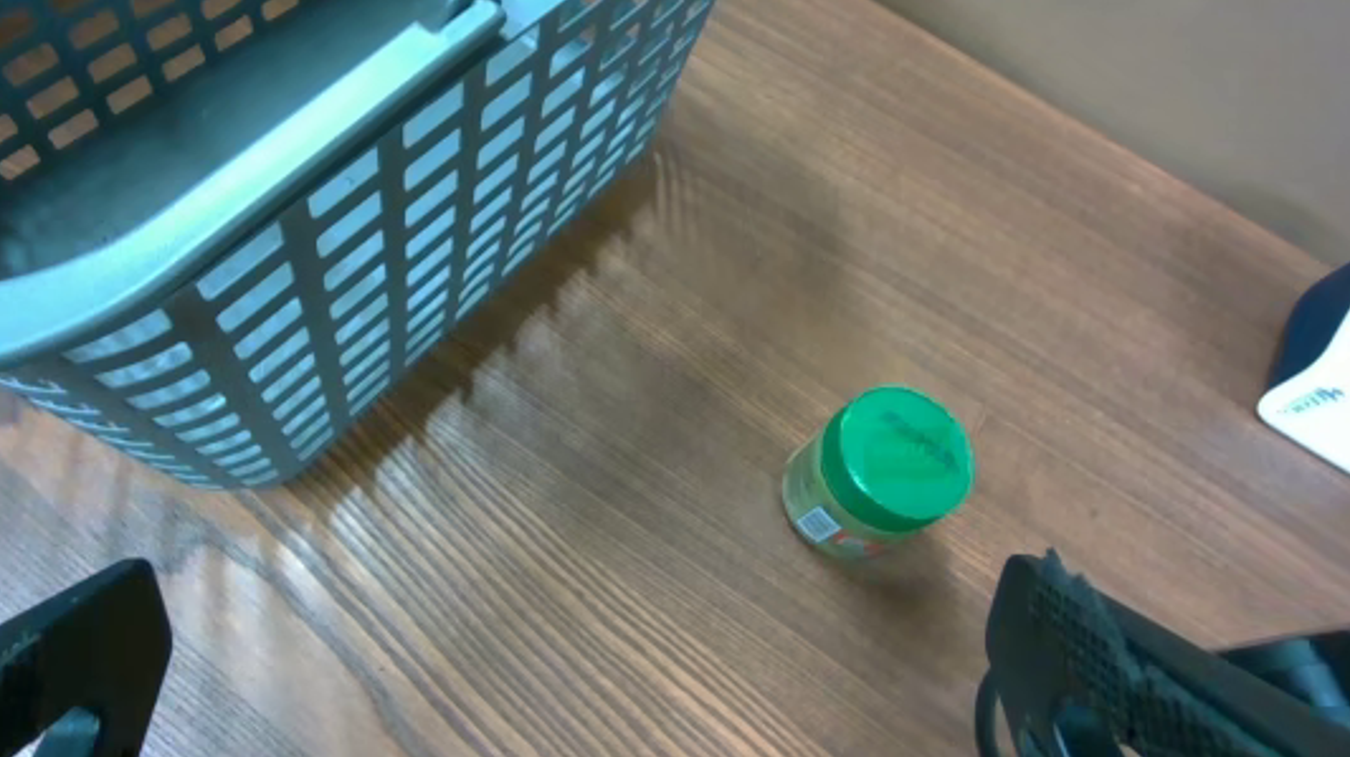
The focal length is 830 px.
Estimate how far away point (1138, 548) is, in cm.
46.4
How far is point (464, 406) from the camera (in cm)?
45.5
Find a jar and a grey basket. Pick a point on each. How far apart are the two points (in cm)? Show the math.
Jar: at (880, 474), depth ≈ 37.5 cm
Grey basket: at (206, 100), depth ≈ 51.1 cm
Offset across the image ≈ 42.4 cm
Depth offset = 51.1 - 37.5 = 13.6 cm
Distance = √(offset across the image² + depth offset²) = √(42.4² + 13.6²) = 44.5 cm
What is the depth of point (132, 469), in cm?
41.6
